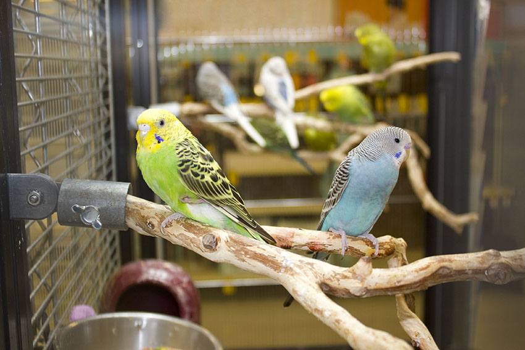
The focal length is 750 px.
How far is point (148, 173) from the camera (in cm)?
62.8
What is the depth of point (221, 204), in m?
0.61
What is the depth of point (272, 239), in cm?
60.6
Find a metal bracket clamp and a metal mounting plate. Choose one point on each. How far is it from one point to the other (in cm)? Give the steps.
Metal bracket clamp: pixel (69, 200), depth ~ 62.8 cm
Metal mounting plate: pixel (32, 194), depth ~ 63.2 cm
Offset in the image plane ~ 3.3 cm
Depth offset = 63.2 - 62.8 = 0.4 cm
Distance = sqrt(offset in the image plane**2 + depth offset**2) = sqrt(3.3**2 + 0.4**2) = 3.3 cm
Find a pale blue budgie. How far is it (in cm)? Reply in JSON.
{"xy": [363, 187], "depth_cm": 57.7}
